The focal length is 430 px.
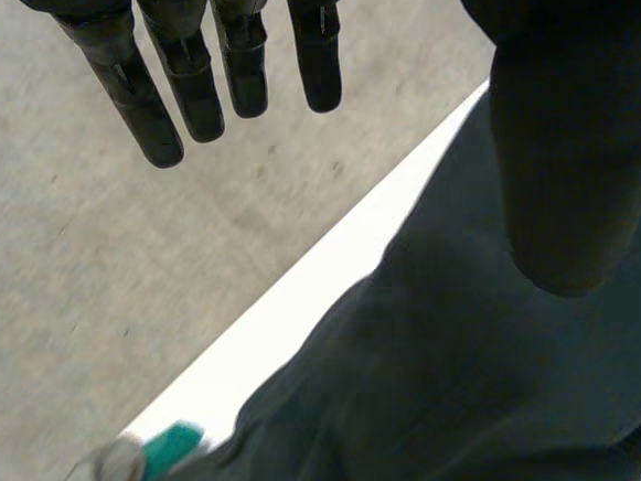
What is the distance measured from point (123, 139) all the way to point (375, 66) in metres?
0.45

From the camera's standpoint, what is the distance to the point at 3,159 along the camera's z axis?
54.2 cm

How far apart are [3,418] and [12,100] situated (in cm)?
40.5

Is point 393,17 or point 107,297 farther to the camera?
point 393,17

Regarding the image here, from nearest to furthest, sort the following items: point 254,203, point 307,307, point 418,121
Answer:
point 307,307 < point 254,203 < point 418,121

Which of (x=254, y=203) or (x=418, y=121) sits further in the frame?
(x=418, y=121)

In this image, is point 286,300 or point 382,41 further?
point 382,41

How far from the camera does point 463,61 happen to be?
87.8 cm

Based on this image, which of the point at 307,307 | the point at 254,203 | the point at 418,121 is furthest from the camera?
the point at 418,121

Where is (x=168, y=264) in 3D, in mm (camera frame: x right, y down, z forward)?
(-223, 35, 634)

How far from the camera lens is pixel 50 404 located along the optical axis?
1.875ft

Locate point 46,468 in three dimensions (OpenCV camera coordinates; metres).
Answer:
(-0.362, 0.302, 0.572)

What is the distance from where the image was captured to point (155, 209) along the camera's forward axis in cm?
62.4

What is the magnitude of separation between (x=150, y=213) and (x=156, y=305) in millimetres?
133

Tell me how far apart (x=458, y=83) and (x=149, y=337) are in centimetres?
74.2

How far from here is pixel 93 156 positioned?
58.7cm

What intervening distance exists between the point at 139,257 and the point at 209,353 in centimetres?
17.1

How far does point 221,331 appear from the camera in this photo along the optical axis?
2.198 feet

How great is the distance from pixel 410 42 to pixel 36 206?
0.69m

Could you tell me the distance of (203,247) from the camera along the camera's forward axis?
65.6cm

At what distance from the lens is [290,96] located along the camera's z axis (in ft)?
2.34

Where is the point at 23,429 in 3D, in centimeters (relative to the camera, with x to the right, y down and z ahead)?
(-38.4, 24.5, 55.9)

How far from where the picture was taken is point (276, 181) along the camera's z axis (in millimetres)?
706
